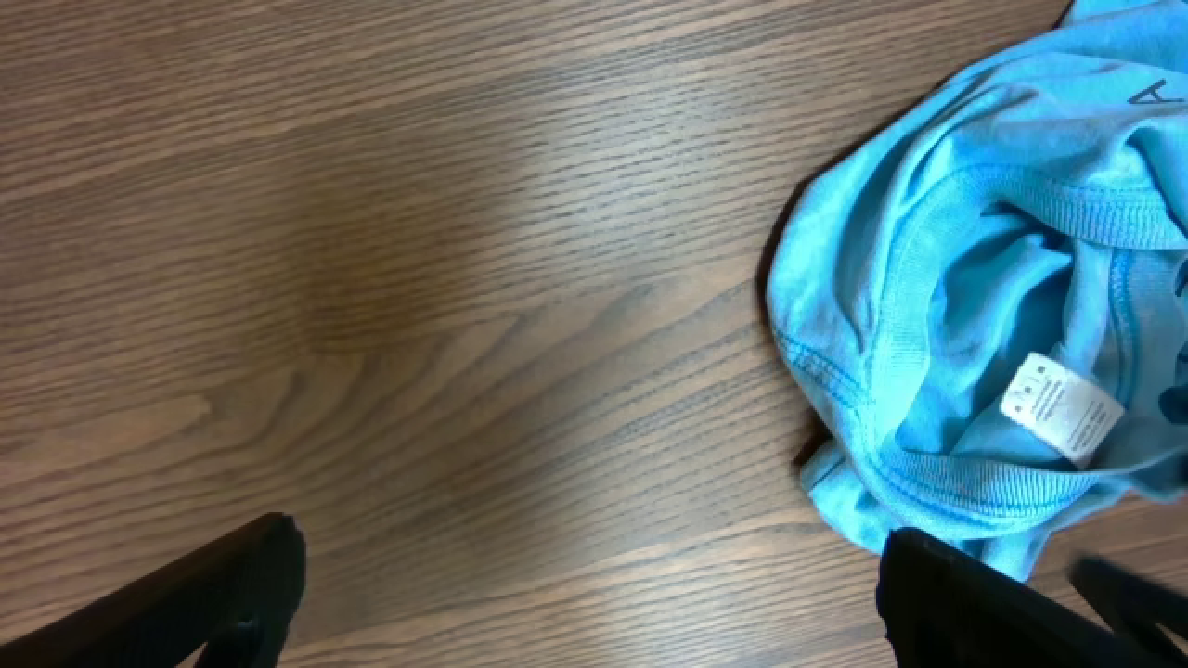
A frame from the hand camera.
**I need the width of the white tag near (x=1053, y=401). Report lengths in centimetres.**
2.8 centimetres

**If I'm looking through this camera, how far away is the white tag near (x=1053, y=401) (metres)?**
0.244 metres

